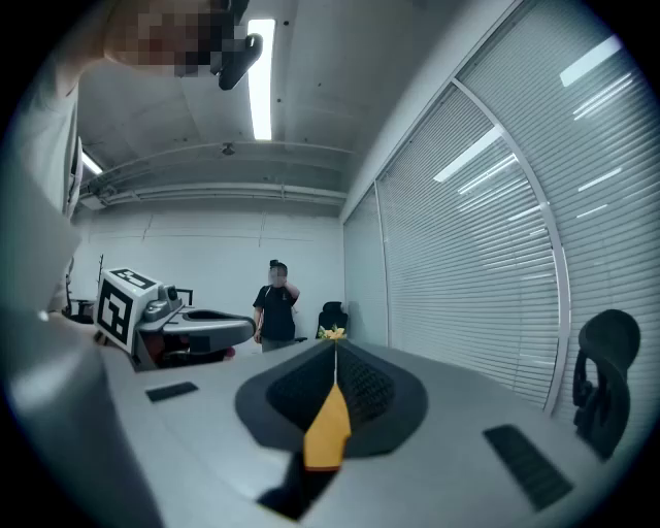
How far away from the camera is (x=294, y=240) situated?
2521mm

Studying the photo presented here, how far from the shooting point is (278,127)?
6.111 ft

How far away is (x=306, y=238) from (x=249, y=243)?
965mm

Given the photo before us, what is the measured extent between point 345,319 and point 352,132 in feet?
9.15

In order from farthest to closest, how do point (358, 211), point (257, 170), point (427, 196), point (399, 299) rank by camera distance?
1. point (257, 170)
2. point (358, 211)
3. point (399, 299)
4. point (427, 196)

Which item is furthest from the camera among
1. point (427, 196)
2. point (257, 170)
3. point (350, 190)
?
point (257, 170)

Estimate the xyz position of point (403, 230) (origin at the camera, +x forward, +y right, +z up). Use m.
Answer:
(1.072, 0.520, 0.237)

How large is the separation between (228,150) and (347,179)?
1.73m

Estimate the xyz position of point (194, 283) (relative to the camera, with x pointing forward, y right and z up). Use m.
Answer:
(2.081, -2.293, -0.336)

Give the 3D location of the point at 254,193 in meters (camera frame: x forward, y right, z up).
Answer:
(2.115, -1.193, 1.060)

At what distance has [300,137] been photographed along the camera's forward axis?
2.08 metres

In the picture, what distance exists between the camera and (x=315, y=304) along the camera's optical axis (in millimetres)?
2371

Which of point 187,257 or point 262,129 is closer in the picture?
point 262,129

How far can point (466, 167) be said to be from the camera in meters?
0.54

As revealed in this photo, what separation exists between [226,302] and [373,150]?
288.2cm

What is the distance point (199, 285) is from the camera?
209.1 centimetres

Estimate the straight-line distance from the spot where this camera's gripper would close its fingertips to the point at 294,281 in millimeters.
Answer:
2364

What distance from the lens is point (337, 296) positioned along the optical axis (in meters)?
2.45

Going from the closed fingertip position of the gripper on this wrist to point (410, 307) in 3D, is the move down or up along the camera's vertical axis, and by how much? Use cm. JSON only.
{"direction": "down", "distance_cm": 24.9}

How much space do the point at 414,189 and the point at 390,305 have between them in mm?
897

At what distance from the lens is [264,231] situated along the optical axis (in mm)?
2470

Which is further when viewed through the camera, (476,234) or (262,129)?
(262,129)

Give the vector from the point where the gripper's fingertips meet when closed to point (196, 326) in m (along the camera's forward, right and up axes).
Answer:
(0.018, -0.134, -0.013)

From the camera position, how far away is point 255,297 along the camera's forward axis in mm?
2228

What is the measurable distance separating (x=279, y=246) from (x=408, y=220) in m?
2.00

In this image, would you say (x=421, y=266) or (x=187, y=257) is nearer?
(x=421, y=266)

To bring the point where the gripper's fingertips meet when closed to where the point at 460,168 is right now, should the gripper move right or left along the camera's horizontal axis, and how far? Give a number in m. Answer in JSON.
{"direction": "right", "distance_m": 0.647}
